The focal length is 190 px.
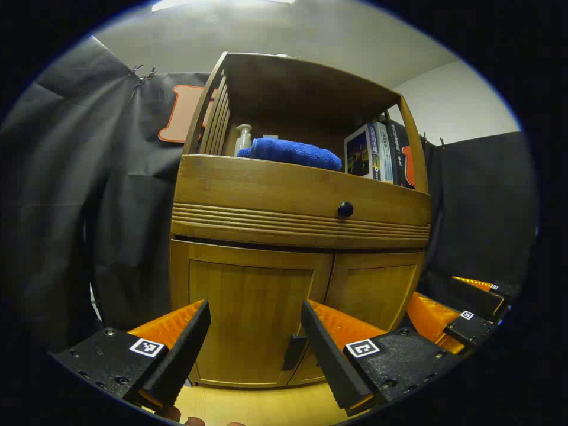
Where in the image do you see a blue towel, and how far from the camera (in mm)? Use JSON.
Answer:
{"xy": [293, 152], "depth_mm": 325}

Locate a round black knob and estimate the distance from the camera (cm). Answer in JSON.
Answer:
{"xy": [345, 209], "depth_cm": 30.1}

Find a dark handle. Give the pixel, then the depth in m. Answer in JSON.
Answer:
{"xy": [294, 351], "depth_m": 0.273}

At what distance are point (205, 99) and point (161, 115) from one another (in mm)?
463

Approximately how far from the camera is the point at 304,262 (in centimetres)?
30.1

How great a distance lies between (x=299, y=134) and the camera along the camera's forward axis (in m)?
0.704

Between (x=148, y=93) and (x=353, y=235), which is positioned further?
(x=148, y=93)

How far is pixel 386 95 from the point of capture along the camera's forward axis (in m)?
0.465

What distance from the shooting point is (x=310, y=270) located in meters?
0.306

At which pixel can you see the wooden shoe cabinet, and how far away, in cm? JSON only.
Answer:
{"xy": [293, 189], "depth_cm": 29.9}

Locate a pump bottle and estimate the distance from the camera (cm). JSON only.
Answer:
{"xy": [243, 138], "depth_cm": 51.8}

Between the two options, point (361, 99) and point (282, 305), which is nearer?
point (282, 305)

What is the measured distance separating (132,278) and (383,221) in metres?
0.763

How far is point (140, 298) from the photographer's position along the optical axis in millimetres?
484

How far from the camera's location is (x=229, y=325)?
27.5 centimetres

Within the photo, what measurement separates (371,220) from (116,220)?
28.07 inches

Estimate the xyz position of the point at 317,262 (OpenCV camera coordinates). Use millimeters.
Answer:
(58, 93, 306)

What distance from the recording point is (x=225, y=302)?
0.274 metres

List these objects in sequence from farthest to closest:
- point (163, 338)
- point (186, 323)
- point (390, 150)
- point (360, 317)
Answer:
point (390, 150), point (360, 317), point (186, 323), point (163, 338)

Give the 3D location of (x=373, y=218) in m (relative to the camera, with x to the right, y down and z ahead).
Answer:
(0.167, 0.010, 0.325)

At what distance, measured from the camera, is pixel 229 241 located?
277mm

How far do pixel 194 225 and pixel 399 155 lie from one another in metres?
0.568
